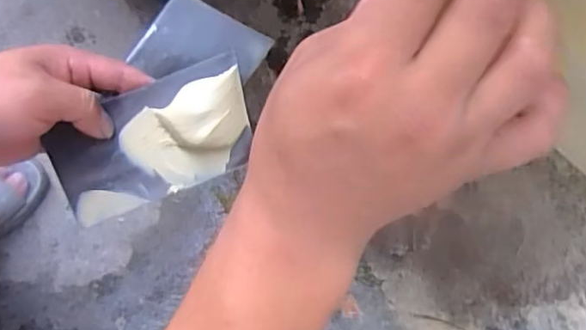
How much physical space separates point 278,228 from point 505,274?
65.1 centimetres

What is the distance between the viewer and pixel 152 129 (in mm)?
389

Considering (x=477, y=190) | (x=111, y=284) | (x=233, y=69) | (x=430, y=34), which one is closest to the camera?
(x=430, y=34)

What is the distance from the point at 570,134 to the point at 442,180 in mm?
128

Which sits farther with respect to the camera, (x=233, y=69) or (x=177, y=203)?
(x=177, y=203)

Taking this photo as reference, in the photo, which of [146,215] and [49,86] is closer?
[49,86]

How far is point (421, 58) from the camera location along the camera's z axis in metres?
0.196

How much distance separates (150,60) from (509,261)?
0.596 m

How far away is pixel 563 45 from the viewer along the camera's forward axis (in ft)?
0.821

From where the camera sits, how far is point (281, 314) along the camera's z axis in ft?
0.759

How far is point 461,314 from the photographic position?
30.32 inches

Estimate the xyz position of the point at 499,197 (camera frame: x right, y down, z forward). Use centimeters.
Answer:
(29.4, 4.6, 83.9)

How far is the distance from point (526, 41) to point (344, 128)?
65mm

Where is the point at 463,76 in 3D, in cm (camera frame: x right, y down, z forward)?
(5.6, -2.9, 19.2)

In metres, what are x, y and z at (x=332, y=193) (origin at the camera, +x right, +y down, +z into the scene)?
(0.014, 0.010, 0.214)

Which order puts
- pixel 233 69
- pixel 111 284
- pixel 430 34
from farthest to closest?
pixel 111 284, pixel 233 69, pixel 430 34

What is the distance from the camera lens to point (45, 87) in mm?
337

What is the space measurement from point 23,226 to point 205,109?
1.671 feet

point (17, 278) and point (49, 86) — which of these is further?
point (17, 278)

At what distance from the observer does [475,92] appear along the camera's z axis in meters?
0.194

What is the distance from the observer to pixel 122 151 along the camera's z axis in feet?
1.285

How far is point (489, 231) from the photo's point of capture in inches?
32.20

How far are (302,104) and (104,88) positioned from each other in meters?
0.215
